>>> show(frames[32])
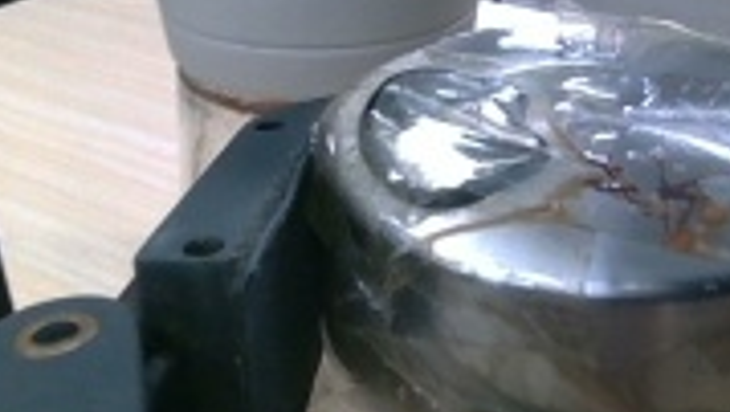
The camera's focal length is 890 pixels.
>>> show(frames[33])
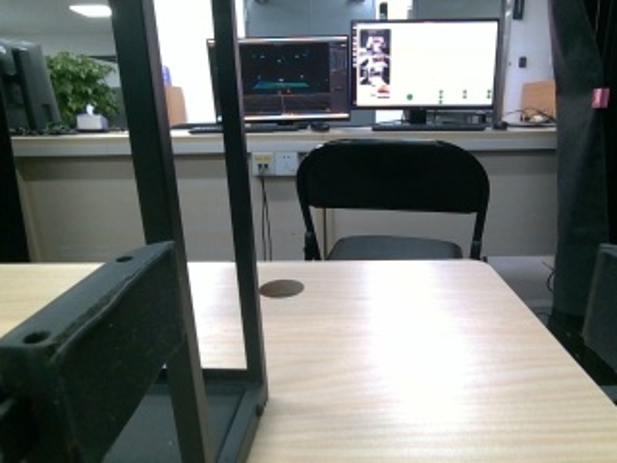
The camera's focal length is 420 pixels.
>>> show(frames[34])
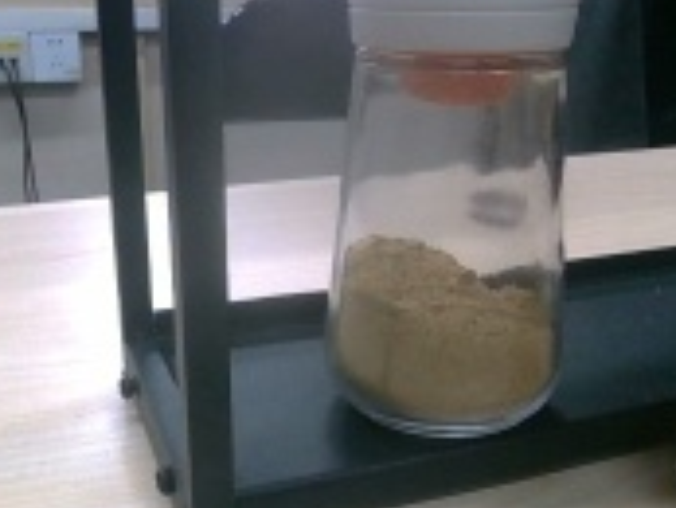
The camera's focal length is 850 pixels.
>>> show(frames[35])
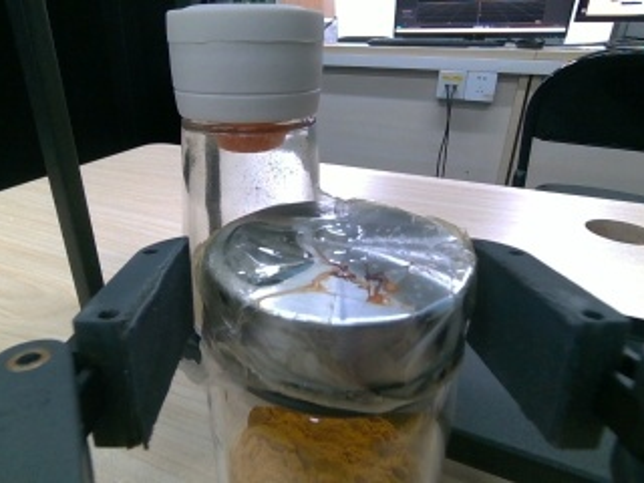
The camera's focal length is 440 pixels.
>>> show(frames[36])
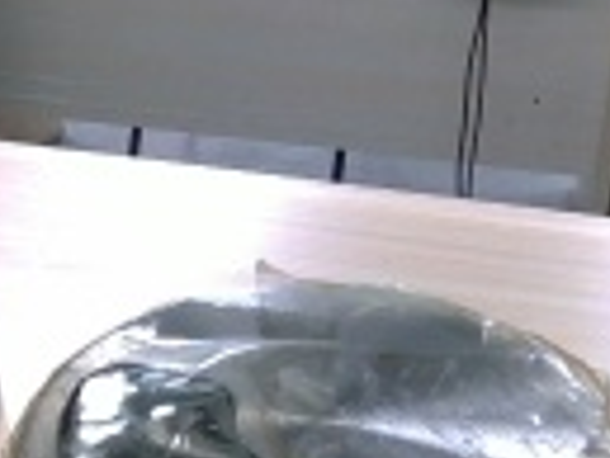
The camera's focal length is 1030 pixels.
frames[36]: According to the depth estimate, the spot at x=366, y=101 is 1554 millimeters from the camera.
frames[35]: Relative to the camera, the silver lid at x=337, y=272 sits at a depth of 78 millimeters.
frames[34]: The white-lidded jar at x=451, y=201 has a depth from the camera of 211 millimeters.
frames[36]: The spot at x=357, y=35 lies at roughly 1517 millimeters from the camera.
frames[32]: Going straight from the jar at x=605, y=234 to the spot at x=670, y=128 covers 19 millimeters.
